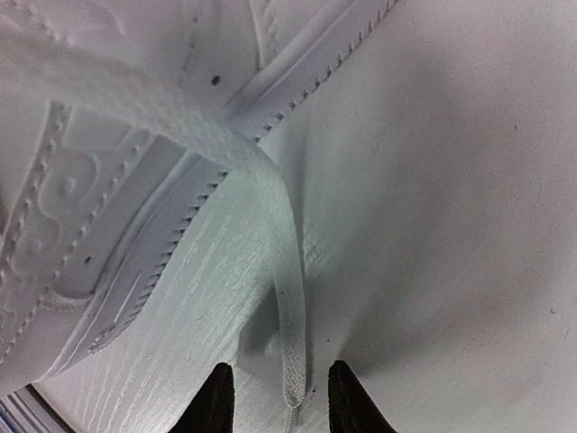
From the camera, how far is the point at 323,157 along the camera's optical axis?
89 mm

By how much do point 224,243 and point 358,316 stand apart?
4.8cm

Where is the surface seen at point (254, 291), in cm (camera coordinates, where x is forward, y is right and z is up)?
(9.7, -0.9, -2.4)

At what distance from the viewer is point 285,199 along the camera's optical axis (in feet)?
0.297

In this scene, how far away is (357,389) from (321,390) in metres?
0.028

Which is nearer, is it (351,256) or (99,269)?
(99,269)

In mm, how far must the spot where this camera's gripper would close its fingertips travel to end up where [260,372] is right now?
12

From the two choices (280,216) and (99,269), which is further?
(280,216)

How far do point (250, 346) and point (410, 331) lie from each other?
0.176ft

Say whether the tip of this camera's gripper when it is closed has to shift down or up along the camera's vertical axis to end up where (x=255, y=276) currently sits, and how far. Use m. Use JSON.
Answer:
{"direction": "up", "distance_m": 0.032}

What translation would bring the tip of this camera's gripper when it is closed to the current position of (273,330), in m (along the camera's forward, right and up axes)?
(0.004, -0.005, 0.014)

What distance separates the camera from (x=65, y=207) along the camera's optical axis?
1.66 inches

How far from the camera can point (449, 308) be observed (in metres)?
0.086

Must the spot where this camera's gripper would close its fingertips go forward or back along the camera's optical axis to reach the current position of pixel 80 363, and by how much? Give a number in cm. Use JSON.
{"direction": "forward", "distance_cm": 2.6}

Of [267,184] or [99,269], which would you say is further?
[267,184]

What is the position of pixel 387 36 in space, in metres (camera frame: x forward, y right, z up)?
(0.081, 0.032, 0.056)

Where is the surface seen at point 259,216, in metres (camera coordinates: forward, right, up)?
(0.094, -0.007, 0.000)

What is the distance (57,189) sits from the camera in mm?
39

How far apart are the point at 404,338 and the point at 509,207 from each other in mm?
54

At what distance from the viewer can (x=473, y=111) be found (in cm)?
7.8

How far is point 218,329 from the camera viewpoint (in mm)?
101

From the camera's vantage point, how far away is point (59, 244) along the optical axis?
1.79 inches

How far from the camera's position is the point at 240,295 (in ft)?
0.323

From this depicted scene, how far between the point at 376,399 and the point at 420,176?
77 mm

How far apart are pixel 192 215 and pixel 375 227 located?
0.186 ft
